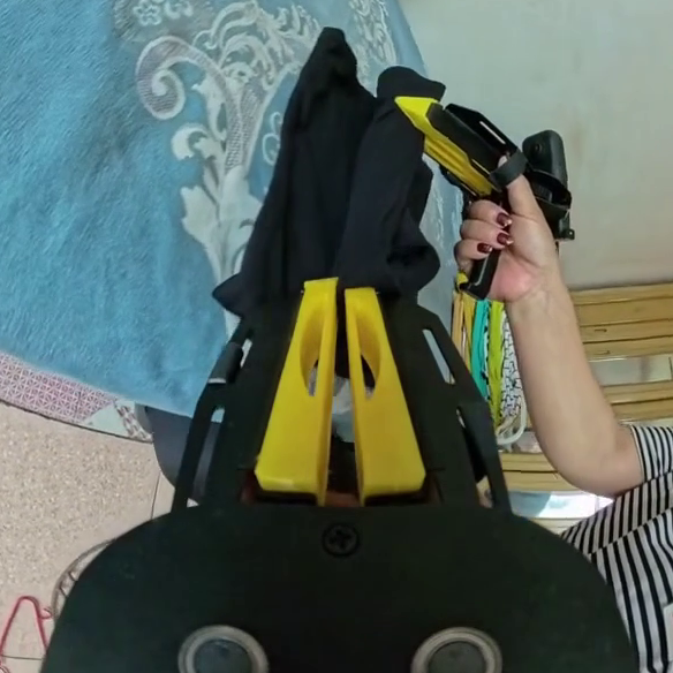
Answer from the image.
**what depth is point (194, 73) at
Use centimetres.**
19.3 centimetres

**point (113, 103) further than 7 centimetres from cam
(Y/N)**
Y

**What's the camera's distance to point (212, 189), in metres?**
0.228 metres

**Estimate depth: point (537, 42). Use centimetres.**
72.1 centimetres

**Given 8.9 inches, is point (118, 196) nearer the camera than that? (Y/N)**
Y

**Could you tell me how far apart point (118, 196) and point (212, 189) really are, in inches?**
3.3 inches

